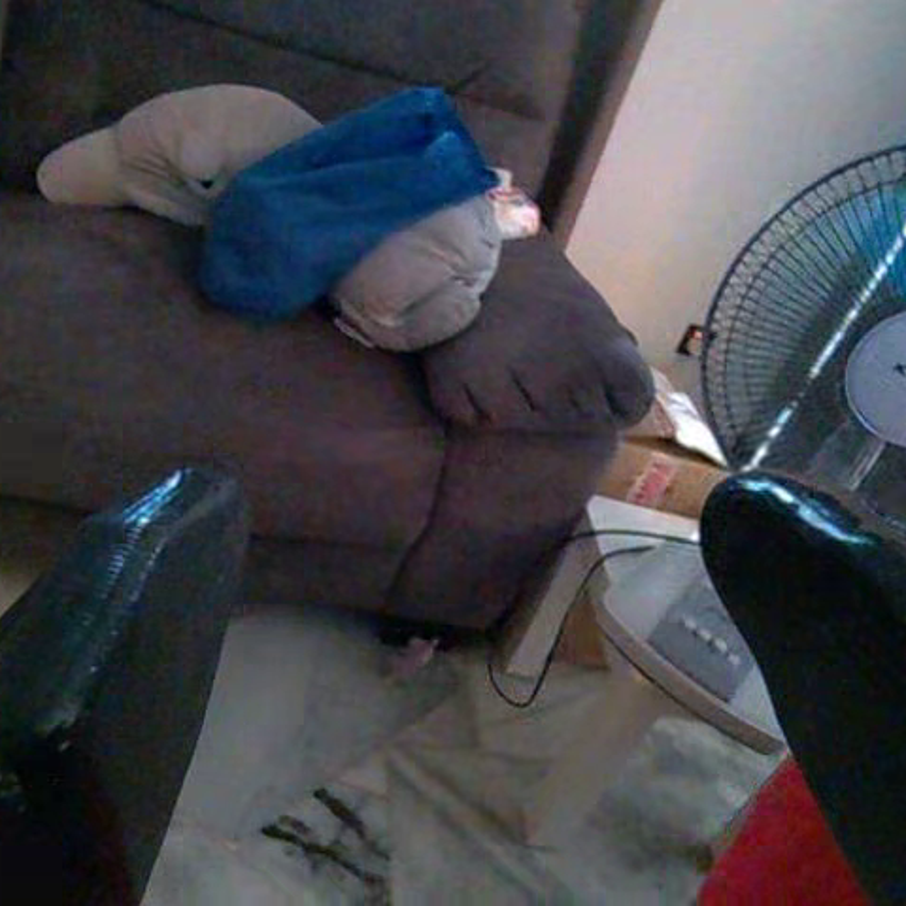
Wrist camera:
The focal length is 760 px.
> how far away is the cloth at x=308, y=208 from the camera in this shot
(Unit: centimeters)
87.3 centimeters
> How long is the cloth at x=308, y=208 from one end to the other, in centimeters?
37.5 centimeters
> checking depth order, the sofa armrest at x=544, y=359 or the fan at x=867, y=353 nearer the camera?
the fan
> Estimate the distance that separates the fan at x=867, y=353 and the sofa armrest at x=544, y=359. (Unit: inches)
14.9 inches
